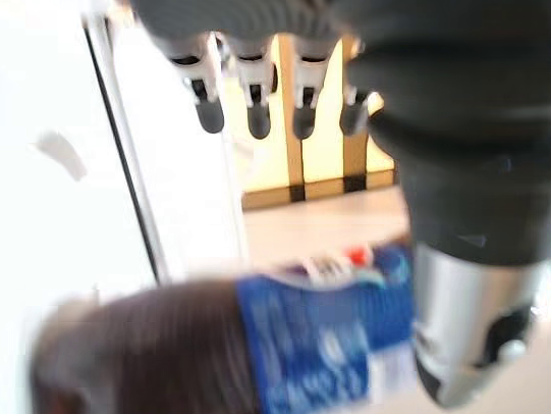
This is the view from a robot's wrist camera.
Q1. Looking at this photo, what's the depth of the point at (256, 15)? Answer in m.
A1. 0.07 metres.

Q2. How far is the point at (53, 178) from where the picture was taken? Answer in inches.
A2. 6 inches.

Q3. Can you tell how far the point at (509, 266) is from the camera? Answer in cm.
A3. 6 centimetres.

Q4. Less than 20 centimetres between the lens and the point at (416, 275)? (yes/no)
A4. Yes.

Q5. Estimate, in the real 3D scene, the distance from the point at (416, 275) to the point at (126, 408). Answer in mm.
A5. 92 millimetres.

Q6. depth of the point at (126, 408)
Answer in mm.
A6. 95 millimetres.

